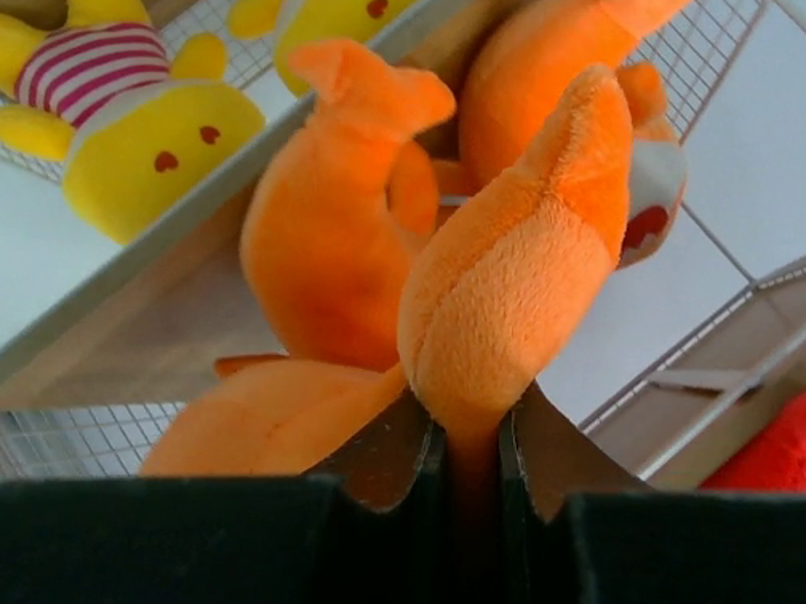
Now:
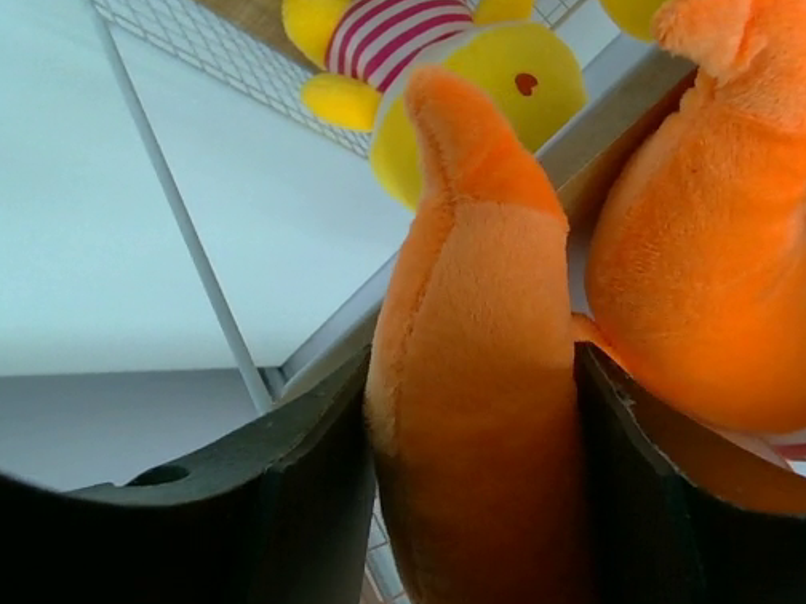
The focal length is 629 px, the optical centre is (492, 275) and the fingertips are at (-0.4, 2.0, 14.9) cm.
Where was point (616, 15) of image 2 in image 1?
[290, 85]
